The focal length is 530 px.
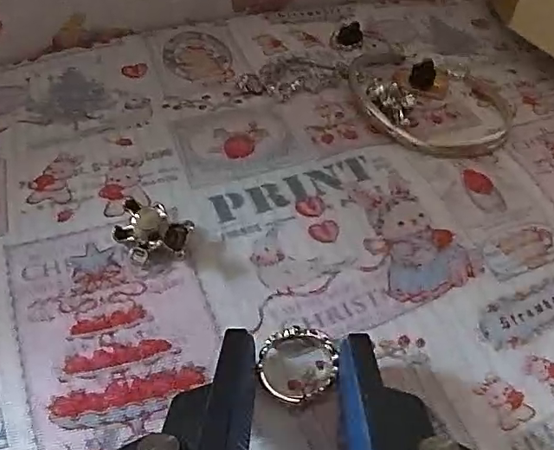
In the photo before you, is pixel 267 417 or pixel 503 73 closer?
pixel 267 417

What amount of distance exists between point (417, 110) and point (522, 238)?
6.8 centimetres

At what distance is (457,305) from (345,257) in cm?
3.5

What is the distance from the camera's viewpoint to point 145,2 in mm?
208

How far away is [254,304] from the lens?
0.142m

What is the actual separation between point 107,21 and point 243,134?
8.7 cm

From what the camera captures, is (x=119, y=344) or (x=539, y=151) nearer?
(x=119, y=344)

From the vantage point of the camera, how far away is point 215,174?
0.556 feet

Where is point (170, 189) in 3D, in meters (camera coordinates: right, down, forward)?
(-0.033, -0.011, 0.164)

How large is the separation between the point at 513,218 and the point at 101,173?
0.447ft

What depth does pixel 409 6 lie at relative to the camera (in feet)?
0.819

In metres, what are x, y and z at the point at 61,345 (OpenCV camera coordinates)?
(-0.056, 0.031, 0.128)

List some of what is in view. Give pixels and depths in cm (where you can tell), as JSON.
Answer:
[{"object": "silver bangle", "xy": [430, 118]}, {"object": "bear-shaped charm", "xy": [153, 229], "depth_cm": 14.6}, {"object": "small silver ring", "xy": [294, 367]}]

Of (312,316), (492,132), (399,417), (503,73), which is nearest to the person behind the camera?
(399,417)

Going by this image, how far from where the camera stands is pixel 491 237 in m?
0.158

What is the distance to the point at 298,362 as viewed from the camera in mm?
131

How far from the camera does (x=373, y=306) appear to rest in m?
0.142

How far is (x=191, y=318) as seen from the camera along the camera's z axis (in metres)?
0.138
